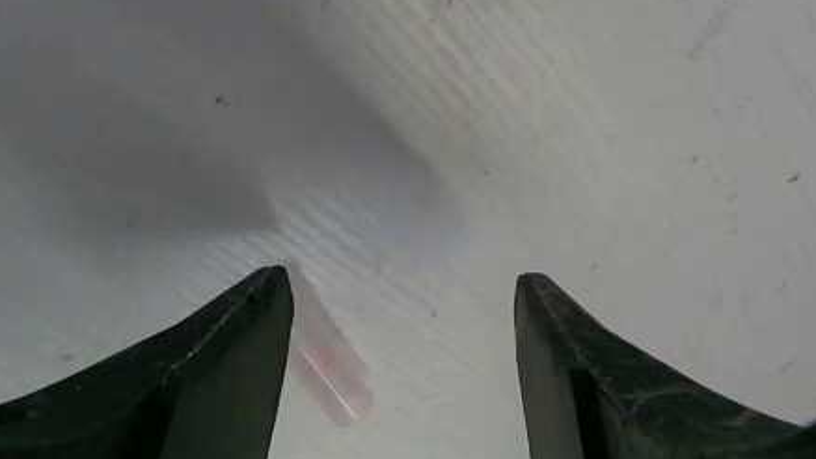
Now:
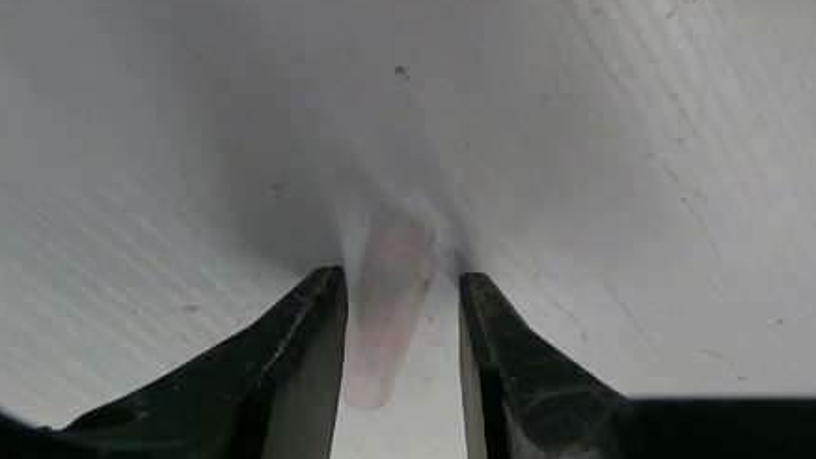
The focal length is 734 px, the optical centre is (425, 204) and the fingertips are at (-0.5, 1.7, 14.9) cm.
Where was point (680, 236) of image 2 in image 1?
[489, 206]
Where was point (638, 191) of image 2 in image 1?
[445, 173]
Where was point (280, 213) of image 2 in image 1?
[135, 247]
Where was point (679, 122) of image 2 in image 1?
[462, 107]
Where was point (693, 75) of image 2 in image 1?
[464, 66]
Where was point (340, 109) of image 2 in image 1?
[173, 142]
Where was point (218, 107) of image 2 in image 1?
[63, 157]
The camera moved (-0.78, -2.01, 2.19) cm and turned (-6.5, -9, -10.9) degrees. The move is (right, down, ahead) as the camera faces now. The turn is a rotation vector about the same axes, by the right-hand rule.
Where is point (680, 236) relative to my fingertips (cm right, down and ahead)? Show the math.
Match in image 1: (489, 206)
Lens distortion: small
With the camera's turn undone = (489, 206) rotated by (6.5, 9, 10.9) degrees = (614, 145)
Disparity in y = 145 - 236 = -91 px
Pixels from centre = 145 - 204 = -59 px
Depth = (focal length * move down - pixels from centre * move ahead) / disparity = (734 * (-2.01) - (-59) * 2.19) / (-91) = (-1475.34 - (-129.21)) / (-91) = -1346.13 / (-91) = 14.8 cm
Right of the camera = (x - centre x) * depth / focal length = (680 - 425) * 14.8 / 734 = 5.1 cm
Down from the camera = (y - centre y) * depth / focal length = (236 - 204) * 14.8 / 734 = 0.6 cm
Offset = (right, down, depth) - fingertips = (5.1, 0.6, 14.8) - (-0.5, 1.7, 14.9) = (5.6, -1.1, -0.1) cm
Would closing now pinch that exact spot? no
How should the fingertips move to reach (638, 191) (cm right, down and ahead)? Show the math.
Match in image 1: (445, 173)
Lens distortion: small
With the camera's turn undone = (445, 173) rotated by (6.5, 9, 10.9) degrees = (576, 104)
Disparity in y = 104 - 191 = -87 px
Pixels from centre = 104 - 204 = -100 px
Depth = (focal length * move down - pixels from centre * move ahead) / disparity = (734 * (-2.01) - (-100) * 2.19) / (-87) = (-1475.34 - (-219)) / (-87) = -1256.34 / (-87) = 14.4 cm
Right of the camera = (x - centre x) * depth / focal length = (638 - 425) * 14.4 / 734 = 4.2 cm
Down from the camera = (y - centre y) * depth / focal length = (191 - 204) * 14.4 / 734 = -0.3 cm
Offset = (right, down, depth) - fingertips = (4.2, -0.3, 14.4) - (-0.5, 1.7, 14.9) = (4.7, -2.0, -0.5) cm
Would closing now pinch that exact spot? maybe
